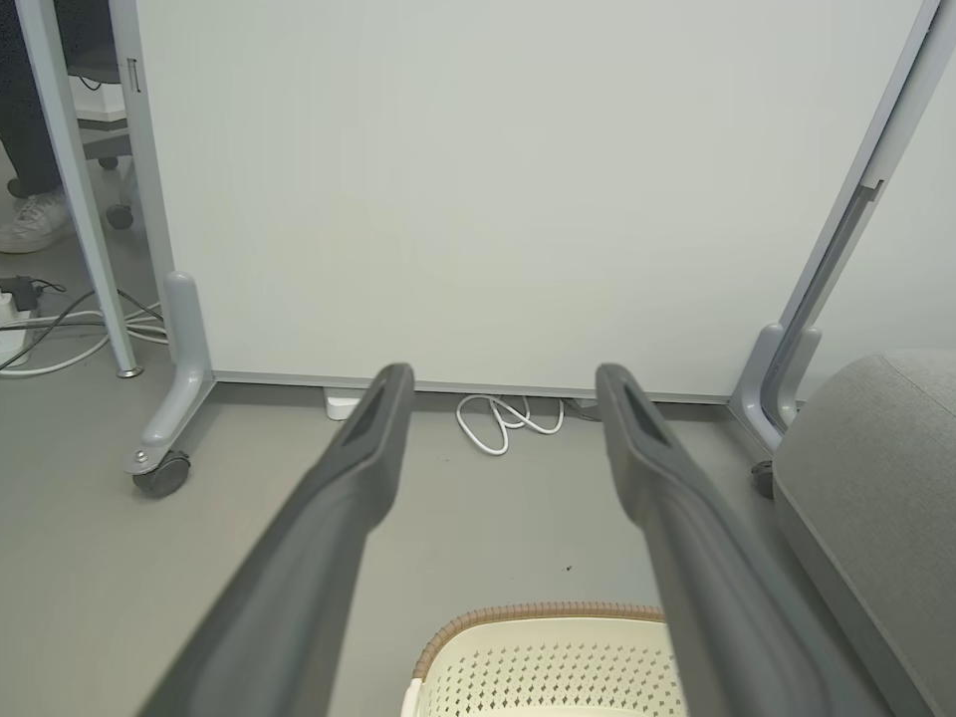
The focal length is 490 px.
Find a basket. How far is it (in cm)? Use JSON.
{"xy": [546, 658], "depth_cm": 44.5}
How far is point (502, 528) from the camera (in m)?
0.672
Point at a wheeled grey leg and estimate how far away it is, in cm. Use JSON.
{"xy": [151, 459], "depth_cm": 60.2}
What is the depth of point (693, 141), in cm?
65.8
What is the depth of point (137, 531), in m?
0.580
